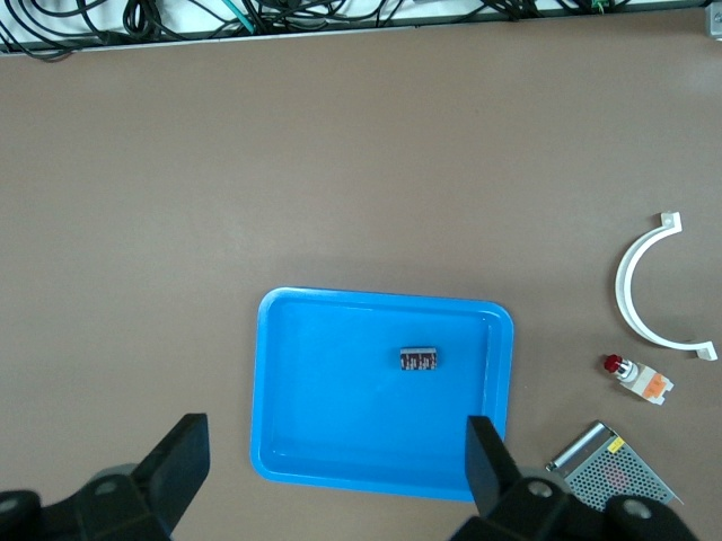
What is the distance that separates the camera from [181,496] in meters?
0.13

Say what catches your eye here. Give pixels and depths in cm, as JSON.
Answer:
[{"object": "blue tray", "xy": [269, 383], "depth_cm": 59.7}]

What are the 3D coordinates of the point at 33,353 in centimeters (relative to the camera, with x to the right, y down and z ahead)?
(-48.2, 11.4, 63.0)

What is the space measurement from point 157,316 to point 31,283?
195 millimetres

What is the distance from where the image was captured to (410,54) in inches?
23.23

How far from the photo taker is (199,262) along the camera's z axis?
0.61 m

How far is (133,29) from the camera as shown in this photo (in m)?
0.60

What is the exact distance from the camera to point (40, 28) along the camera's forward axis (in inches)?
24.20

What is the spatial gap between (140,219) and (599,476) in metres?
0.71

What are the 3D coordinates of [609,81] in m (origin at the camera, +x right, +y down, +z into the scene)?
(0.326, -0.258, 0.577)

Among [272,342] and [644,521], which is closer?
[644,521]

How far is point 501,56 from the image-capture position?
583 mm

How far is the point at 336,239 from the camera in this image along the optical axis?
601 millimetres

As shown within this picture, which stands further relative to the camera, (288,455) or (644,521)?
(288,455)

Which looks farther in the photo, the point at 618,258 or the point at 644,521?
the point at 618,258

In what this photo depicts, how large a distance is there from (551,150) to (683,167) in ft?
0.57

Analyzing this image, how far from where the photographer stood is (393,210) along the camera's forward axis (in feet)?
1.96

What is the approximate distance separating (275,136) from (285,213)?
4.21 inches
